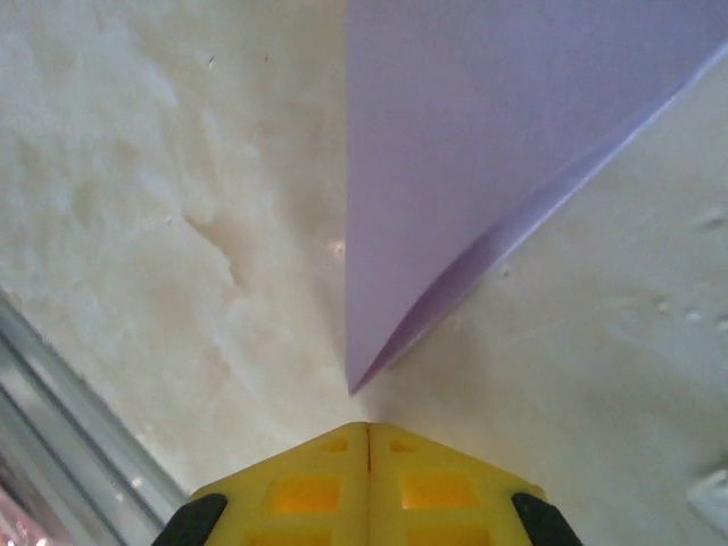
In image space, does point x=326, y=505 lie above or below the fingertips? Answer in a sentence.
Point x=326, y=505 appears below the fingertips in the camera image.

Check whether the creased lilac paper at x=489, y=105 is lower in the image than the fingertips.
No.

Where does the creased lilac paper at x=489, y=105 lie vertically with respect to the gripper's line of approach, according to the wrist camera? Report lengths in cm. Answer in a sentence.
In the wrist camera image, the vertical offset of the creased lilac paper from the gripper's pointing line is 6.6 cm up.

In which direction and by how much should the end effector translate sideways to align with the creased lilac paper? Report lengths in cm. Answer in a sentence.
Measured left/right from the fingertips, the creased lilac paper sits 2.0 cm right.

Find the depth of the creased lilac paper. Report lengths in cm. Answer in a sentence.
Along the camera's viewing axis, the creased lilac paper is 7.2 cm out.

